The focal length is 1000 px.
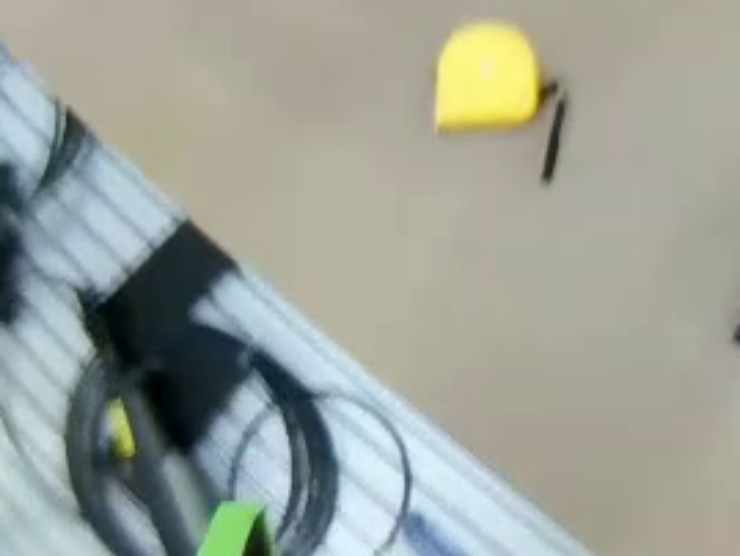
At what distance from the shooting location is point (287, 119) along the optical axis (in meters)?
0.627

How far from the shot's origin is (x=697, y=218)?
0.541m

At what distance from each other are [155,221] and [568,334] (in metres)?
0.396

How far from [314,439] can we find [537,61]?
1.094 ft

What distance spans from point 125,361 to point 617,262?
0.409 metres

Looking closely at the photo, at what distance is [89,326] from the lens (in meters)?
0.789

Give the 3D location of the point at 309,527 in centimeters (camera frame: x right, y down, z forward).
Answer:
(-4.9, 18.9, 74.6)

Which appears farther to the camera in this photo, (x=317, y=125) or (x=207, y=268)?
(x=207, y=268)

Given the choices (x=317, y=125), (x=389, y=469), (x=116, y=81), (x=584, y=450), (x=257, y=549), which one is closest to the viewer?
(x=257, y=549)

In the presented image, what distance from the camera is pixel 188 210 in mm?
643

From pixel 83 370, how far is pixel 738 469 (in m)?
0.531

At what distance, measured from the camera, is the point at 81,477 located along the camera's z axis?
2.632 ft

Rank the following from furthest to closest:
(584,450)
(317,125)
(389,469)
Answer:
(389,469)
(317,125)
(584,450)

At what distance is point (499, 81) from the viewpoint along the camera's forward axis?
561mm

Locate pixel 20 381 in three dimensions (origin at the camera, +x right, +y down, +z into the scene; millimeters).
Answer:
(-310, 92, 846)

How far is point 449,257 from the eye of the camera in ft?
1.919

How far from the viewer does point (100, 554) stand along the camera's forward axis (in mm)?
809

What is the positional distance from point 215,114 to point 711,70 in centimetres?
31.5

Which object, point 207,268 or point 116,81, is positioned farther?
point 207,268

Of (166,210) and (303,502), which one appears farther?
(166,210)

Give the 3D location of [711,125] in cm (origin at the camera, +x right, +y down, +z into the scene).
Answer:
(19.4, -8.7, 54.2)

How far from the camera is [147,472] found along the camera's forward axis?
2.434ft

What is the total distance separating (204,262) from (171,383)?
98 millimetres
